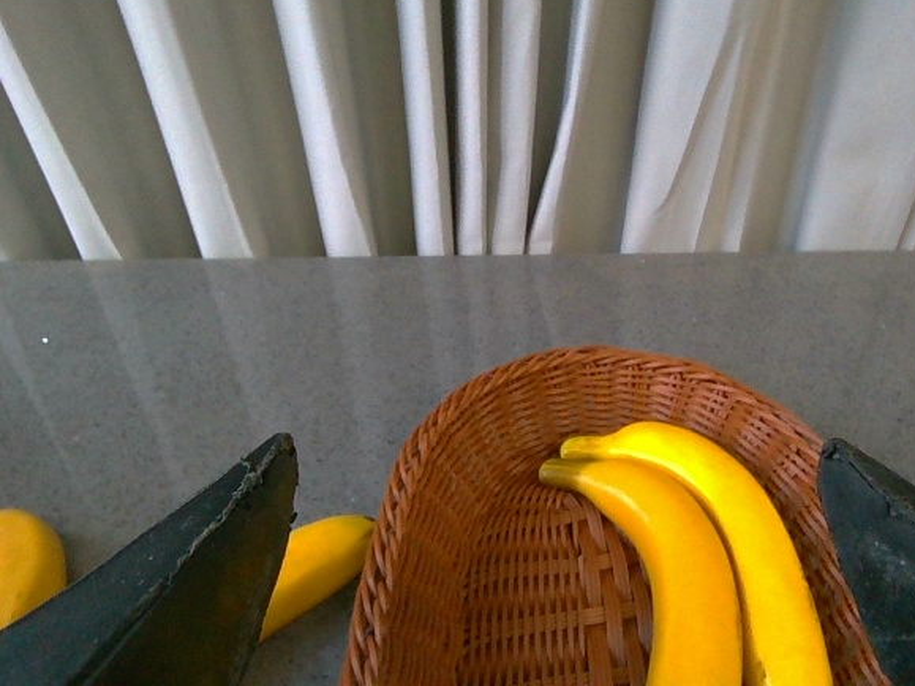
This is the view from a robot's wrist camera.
Prompt: Give me the depth of the banana at x=697, y=610. Report lengths in metres. Number only.
Response: 0.270

Prompt: Distance from the end of the fingers to the wicker basket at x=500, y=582, please. Report lengths in metres. Number only.
Response: 0.261

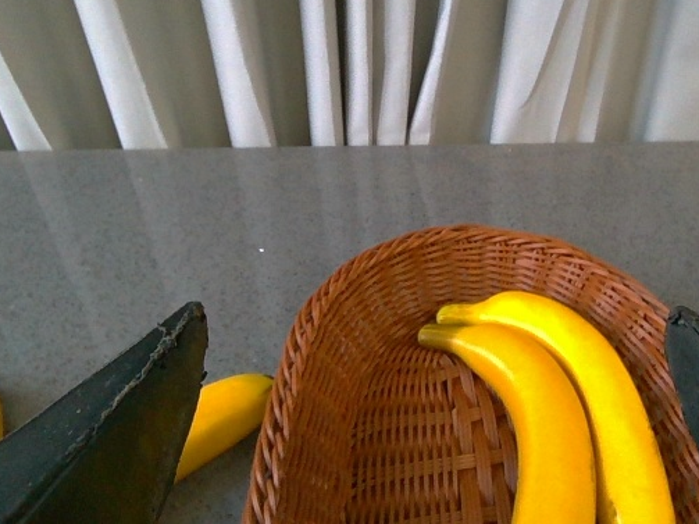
Prompt: Give me the depth of the wicker basket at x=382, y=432. Report lengths in metres. Number only.
Response: 0.334

Prompt: Distance from the end of the fingers to the banana at x=555, y=462, please. Report lengths in metres. Number only.
Response: 0.211

